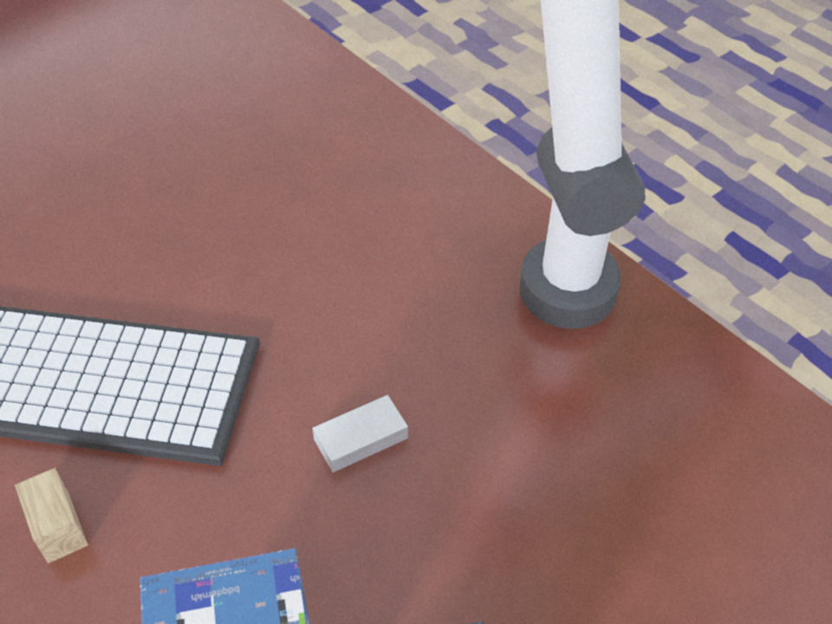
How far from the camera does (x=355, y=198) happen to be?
1040 millimetres

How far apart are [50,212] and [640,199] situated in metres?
0.594

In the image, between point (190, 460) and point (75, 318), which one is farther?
point (75, 318)

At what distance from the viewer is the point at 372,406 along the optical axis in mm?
853

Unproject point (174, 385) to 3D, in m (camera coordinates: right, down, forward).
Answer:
(-0.210, 0.064, 0.871)

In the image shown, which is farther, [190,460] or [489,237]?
[489,237]

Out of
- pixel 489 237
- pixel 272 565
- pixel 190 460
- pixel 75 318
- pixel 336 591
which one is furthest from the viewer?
pixel 489 237

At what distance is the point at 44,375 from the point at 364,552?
12.79 inches

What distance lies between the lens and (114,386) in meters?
0.866

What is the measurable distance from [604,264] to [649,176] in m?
1.510

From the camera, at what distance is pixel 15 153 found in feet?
3.545

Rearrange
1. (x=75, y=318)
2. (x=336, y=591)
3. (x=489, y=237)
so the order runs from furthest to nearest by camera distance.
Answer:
(x=489, y=237)
(x=75, y=318)
(x=336, y=591)

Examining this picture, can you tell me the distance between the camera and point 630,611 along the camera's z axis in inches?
29.82

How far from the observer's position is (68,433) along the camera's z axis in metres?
0.838

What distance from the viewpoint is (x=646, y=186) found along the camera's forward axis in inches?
92.46

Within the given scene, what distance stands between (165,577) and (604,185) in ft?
1.460

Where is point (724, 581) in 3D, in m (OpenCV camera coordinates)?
(0.239, 0.208, 0.773)

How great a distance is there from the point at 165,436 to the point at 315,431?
4.88 inches

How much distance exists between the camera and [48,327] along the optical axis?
907mm

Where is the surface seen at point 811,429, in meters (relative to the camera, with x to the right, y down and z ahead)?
(0.341, 0.101, 0.862)

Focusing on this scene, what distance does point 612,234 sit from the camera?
2.249m

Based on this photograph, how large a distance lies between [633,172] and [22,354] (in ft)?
1.808
